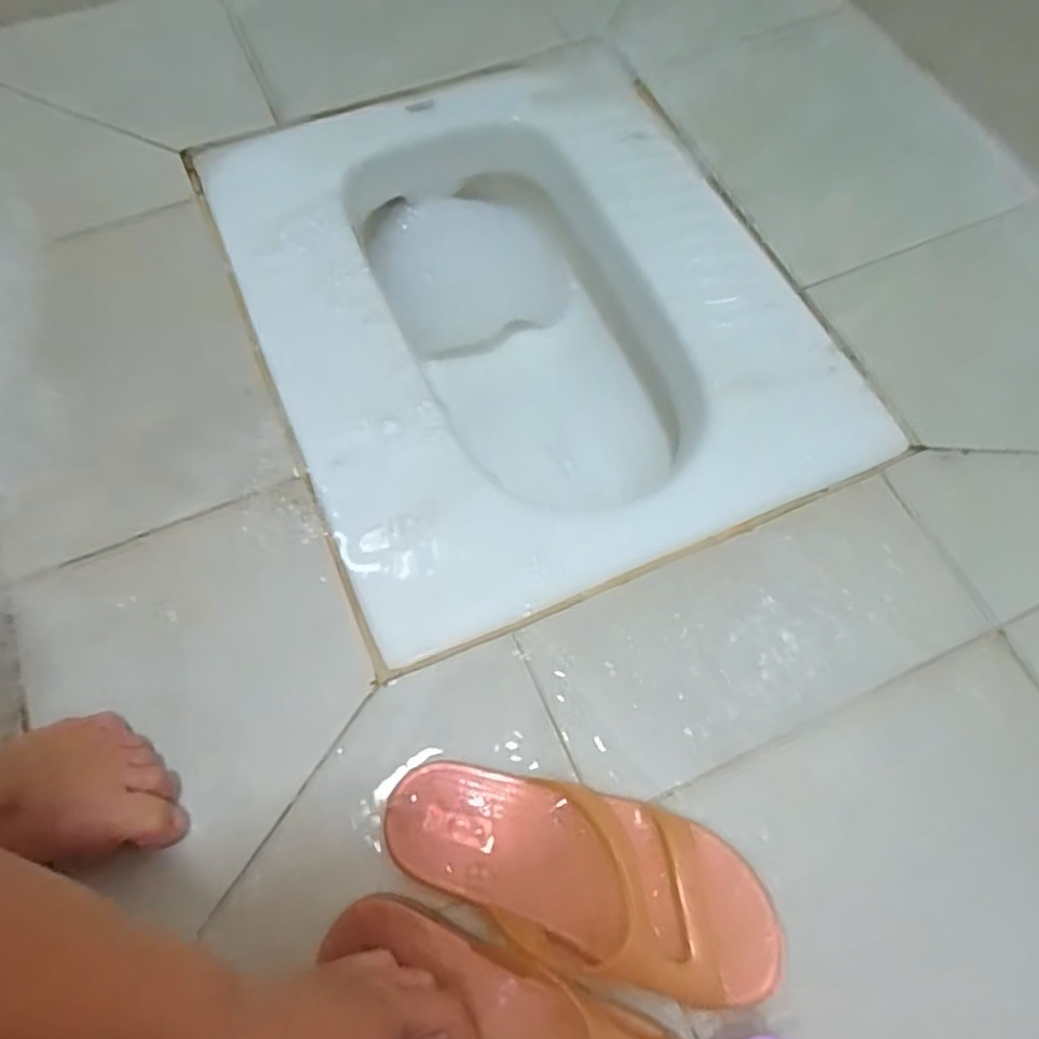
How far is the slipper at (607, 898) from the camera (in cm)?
41.0
